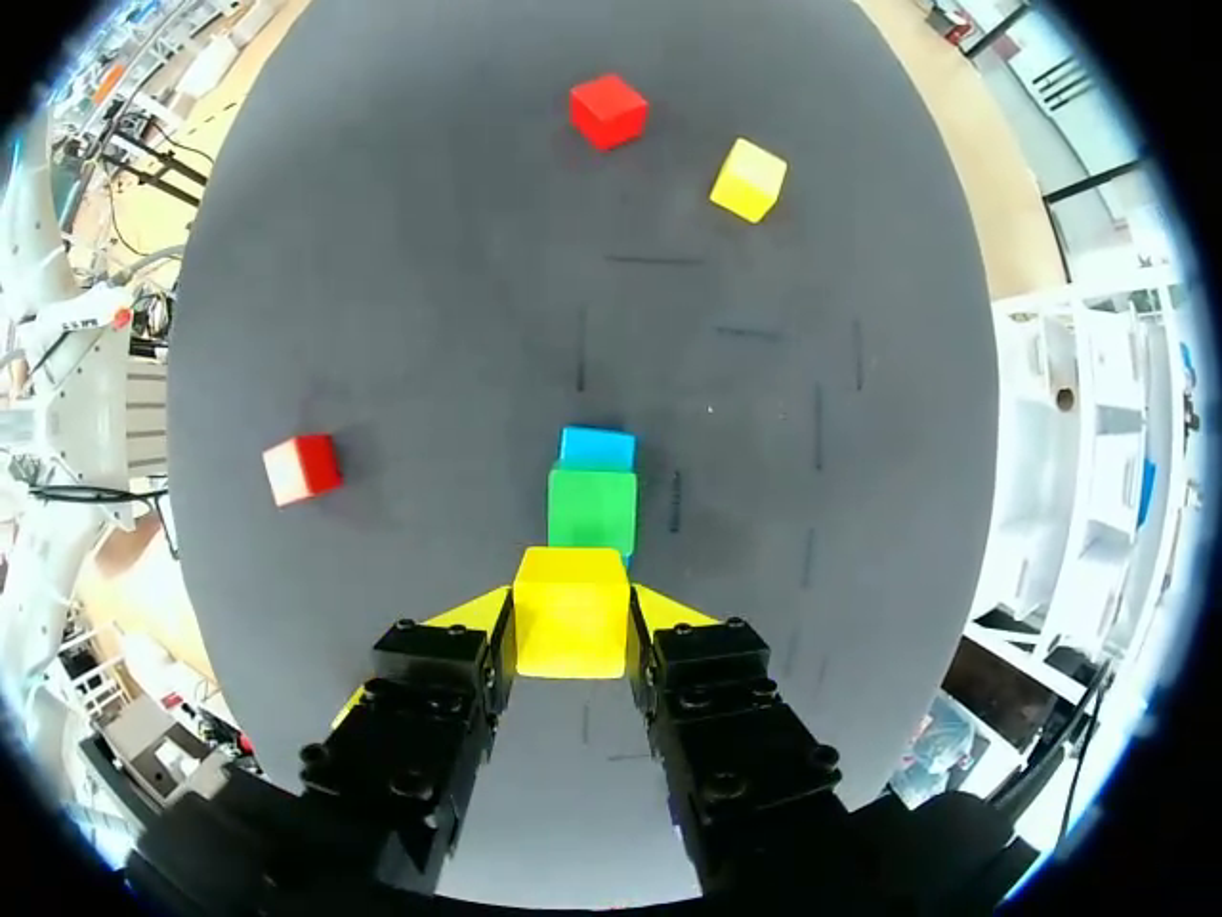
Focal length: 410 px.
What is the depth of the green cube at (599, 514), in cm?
14.0
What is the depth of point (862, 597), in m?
0.201
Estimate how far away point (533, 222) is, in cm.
18.4
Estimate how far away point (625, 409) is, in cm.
19.2
